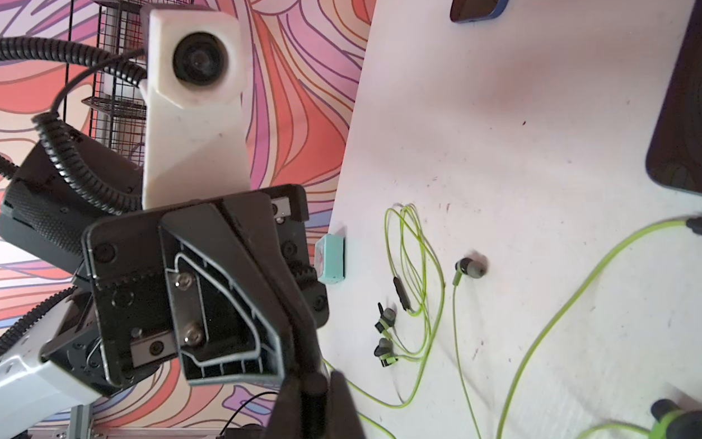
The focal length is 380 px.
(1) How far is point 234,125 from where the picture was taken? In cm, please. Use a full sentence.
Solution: In this image, the depth of point 234,125 is roughly 15.2cm.
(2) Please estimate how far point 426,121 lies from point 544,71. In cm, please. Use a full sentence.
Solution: In the real scene, point 426,121 and point 544,71 are separated by 14.3cm, point to point.
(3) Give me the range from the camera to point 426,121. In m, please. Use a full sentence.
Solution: Point 426,121 appears at a camera distance of 0.390m.
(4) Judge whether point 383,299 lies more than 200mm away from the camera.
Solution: Yes.
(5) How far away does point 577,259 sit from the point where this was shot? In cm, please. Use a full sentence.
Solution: Point 577,259 appears at a camera distance of 22.7cm.
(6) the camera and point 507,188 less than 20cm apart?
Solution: No.
